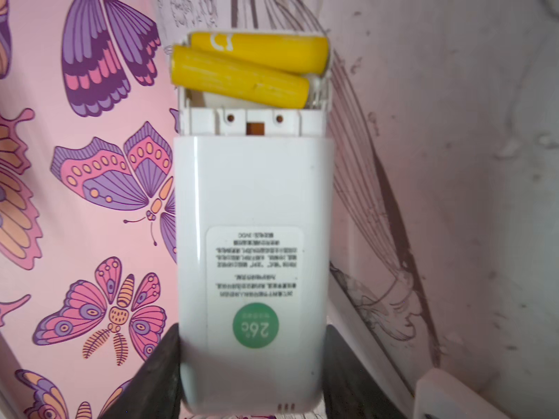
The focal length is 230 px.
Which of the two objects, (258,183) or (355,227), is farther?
(355,227)

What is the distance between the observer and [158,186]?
0.404 metres

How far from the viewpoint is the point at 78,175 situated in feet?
1.112

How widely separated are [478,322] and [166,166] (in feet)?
1.414

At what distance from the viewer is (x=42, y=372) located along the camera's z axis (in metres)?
0.358

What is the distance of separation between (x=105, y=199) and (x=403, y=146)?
43.4 cm

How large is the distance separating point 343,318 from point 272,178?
104 millimetres

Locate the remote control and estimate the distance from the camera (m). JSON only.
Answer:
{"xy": [248, 203], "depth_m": 0.075}

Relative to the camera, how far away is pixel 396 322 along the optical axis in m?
0.128

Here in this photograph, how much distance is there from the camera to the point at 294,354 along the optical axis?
83 millimetres

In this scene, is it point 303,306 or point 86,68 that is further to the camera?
point 86,68

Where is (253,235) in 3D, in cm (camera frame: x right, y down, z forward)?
(-0.9, 0.8, 7.6)

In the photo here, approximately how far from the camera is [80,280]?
0.365 meters

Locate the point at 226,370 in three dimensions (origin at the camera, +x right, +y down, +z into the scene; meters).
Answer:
(-0.019, 0.052, 0.080)

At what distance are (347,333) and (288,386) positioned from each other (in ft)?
0.219

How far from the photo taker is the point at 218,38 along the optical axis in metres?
0.072

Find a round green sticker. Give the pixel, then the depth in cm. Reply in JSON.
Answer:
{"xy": [255, 326], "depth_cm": 8.0}

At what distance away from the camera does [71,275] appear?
0.358 m

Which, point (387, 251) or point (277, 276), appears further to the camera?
point (387, 251)
